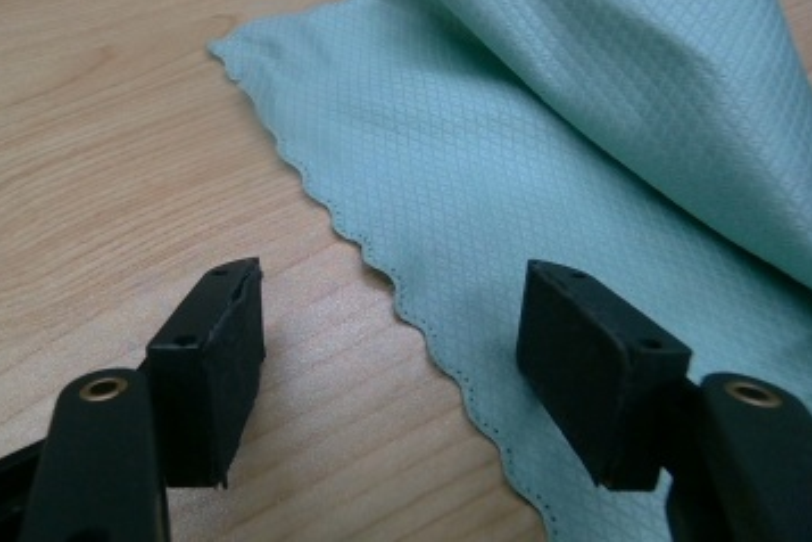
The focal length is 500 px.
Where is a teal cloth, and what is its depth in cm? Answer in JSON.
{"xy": [492, 126], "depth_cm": 14.4}
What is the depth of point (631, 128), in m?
0.130
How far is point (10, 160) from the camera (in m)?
0.137
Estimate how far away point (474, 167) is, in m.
0.136
